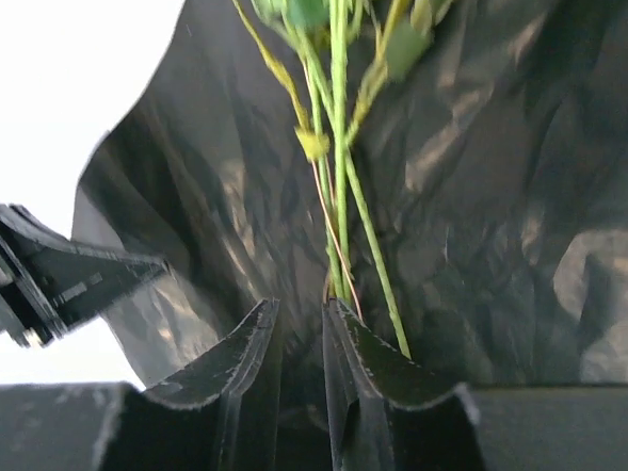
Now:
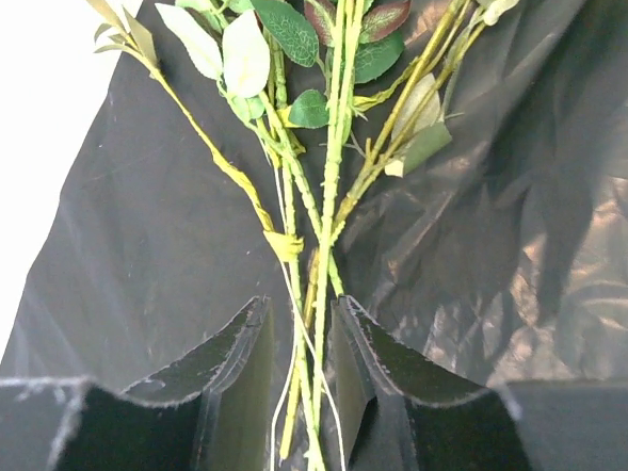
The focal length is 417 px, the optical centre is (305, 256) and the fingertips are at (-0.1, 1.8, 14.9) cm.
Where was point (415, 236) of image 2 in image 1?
[440, 143]
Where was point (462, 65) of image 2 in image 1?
out of view
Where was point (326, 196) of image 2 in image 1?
[335, 100]
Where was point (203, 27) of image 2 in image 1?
out of view
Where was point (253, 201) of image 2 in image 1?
[292, 96]
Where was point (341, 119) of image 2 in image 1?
[341, 13]
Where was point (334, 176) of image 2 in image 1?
[340, 78]
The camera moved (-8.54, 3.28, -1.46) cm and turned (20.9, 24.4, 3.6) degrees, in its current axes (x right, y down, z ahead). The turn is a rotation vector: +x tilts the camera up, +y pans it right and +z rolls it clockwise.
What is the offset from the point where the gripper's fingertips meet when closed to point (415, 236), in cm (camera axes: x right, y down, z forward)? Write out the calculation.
Match in image 1: (440, 143)
Lens distortion: small
Without the rotation = (440, 143) rotated by (-20.9, -24.4, -3.6) degrees = (253, 299)
Disparity in x = 253 - 415 = -162 px
Pixels from centre = 253 - 305 = -52 px
Depth = (focal length · move right - pixels from centre · move ahead) / disparity = (417 · (-8.54) - (-52) · (-1.46)) / (-162) = (-3561.18 - 75.92) / (-162) = -3637.1 / (-162) = 22.5 cm
Right of the camera = (x - centre x) · depth / focal length = (415 - 305) · 22.5 / 417 = 5.9 cm
Down from the camera = (y - centre y) · depth / focal length = (236 - 256) · 22.5 / 417 = -1.1 cm
From the fingertips = (right, down, depth) - fingertips = (5.9, -1.1, 22.5) - (-0.1, 1.8, 14.9) = (6.0, -2.9, 7.6) cm
Would the fingertips close on that exact spot? no
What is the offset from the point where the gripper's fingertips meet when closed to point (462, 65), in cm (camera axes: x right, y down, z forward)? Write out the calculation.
Match in image 1: out of view, so can't triangulate
Depth ≈ 21.0 cm
Right of the camera = (x - centre x) · depth / focal length = (462 - 305) · 21.0 / 417 = 7.9 cm
Down from the camera = (y - centre y) · depth / focal length = (65 - 256) · 21.0 / 417 = -9.6 cm
From the fingertips = (right, down, depth) - fingertips = (7.9, -9.6, 21.0) - (-0.1, 1.8, 14.9) = (8.0, -11.4, 6.1) cm
Would the fingertips close on that exact spot? no
